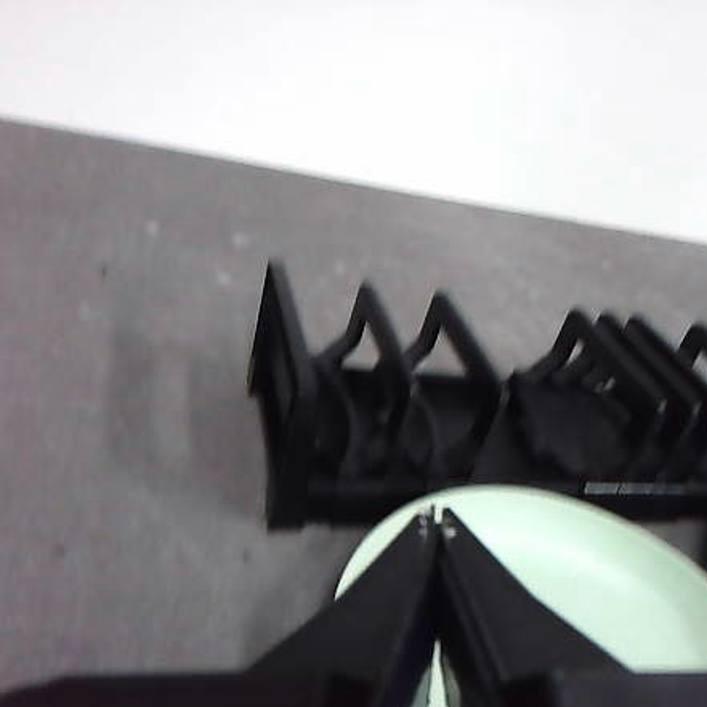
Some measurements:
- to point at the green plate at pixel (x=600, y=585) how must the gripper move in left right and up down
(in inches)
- right: 3.2 in / down: 5.8 in
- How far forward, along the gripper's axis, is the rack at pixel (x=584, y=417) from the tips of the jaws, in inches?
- 11.7 in
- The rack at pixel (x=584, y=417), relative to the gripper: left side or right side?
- right
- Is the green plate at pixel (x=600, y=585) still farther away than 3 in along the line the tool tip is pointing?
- yes
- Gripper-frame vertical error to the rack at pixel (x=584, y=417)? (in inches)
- down: 4.0 in
